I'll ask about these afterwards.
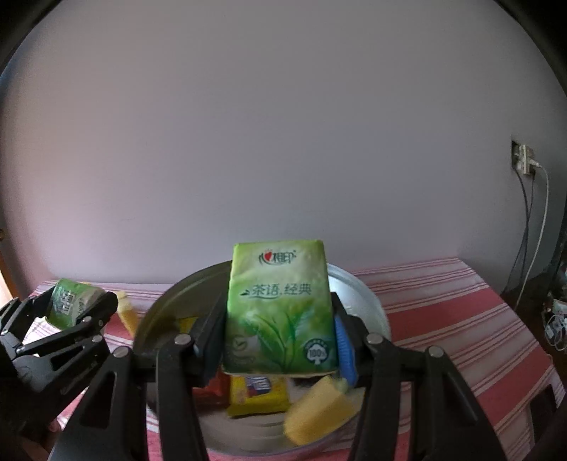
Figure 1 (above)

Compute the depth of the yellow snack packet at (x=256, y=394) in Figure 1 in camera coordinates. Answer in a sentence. The yellow snack packet at (x=256, y=394) in Figure 1 sits 16.2 cm from the camera.
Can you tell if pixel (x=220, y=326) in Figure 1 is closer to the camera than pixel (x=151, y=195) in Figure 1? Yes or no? Yes.
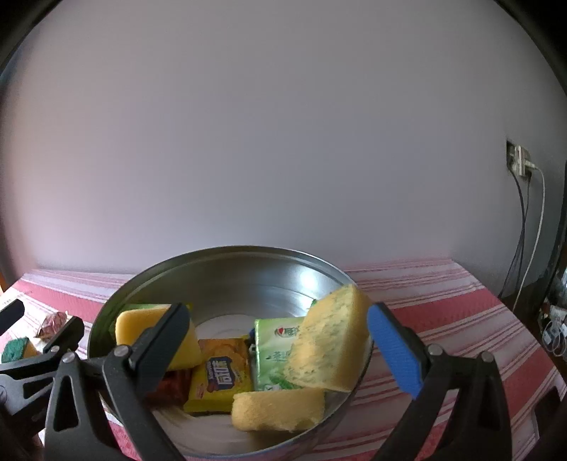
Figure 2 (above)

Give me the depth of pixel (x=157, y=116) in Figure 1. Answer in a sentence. The camera is separated from pixel (x=157, y=116) in Figure 1 by 25.4 cm.
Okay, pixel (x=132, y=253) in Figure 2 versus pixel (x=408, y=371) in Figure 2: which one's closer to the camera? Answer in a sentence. Measured from the camera, the closer of pixel (x=132, y=253) in Figure 2 and pixel (x=408, y=371) in Figure 2 is pixel (x=408, y=371) in Figure 2.
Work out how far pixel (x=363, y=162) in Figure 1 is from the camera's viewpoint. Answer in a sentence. Pixel (x=363, y=162) in Figure 1 appears at a camera distance of 28.5 cm.
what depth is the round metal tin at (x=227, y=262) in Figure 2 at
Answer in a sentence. The distance from the camera to the round metal tin at (x=227, y=262) in Figure 2 is 26.5 cm.
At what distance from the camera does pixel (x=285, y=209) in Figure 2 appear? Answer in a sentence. The z-distance from the camera to pixel (x=285, y=209) in Figure 2 is 30.2 cm.
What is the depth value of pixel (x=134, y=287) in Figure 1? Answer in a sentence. From where the picture was taken, pixel (x=134, y=287) in Figure 1 is about 35.2 cm away.
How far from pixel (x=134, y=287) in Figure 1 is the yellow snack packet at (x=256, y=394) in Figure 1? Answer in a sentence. As the crow flies, the yellow snack packet at (x=256, y=394) in Figure 1 to pixel (x=134, y=287) in Figure 1 is 32.2 cm.
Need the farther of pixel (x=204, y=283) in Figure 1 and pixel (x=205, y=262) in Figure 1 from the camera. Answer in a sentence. Depth comparison of pixel (x=204, y=283) in Figure 1 and pixel (x=205, y=262) in Figure 1: the farther is pixel (x=205, y=262) in Figure 1.
